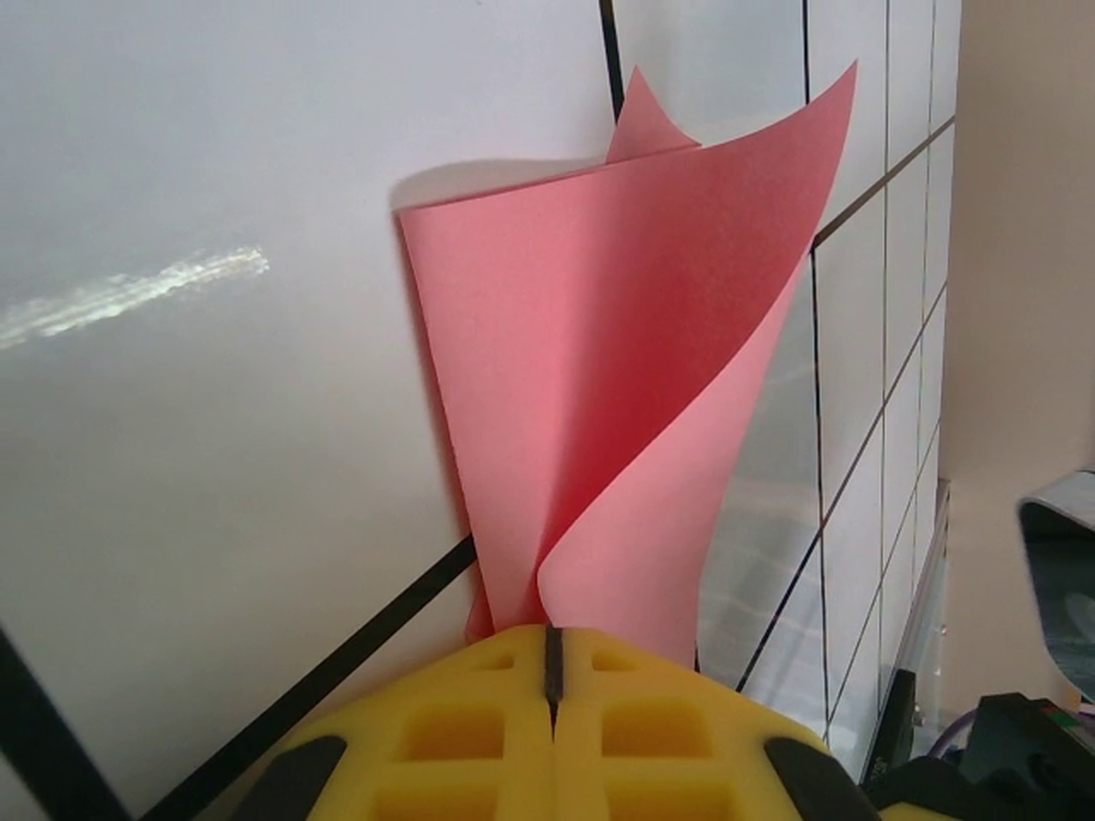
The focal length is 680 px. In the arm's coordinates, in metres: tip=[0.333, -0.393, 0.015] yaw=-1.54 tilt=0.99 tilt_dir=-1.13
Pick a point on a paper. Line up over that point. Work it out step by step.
Paper: pixel (606, 303)
Going straight down, the gripper lands at: (510, 645)
Gap right in the image ≈ 0.013 m
Gap up in the image ≈ 0.049 m
Image right, in the arm's axes = (cos(yaw), sin(yaw)) = (cos(-1.54), sin(-1.54)) = (0.031, -1.000)
Image up, in the arm's axes = (-sin(yaw), cos(yaw)) = (1.000, 0.031)
Move = gap right × image right + gap up × image up = 0.013 × (0.031, -1.000) + 0.049 × (1.000, 0.031) = (0.049, -0.011) m
Target = tip + move = (0.333, -0.393) + (0.049, -0.011) = (0.382, -0.404) m
Distance to move = √(0.049² + (-0.011)²) = 0.050 m
Lined up to begin with (within 0.02 m)? 0.050 ≥ 0.02, so no
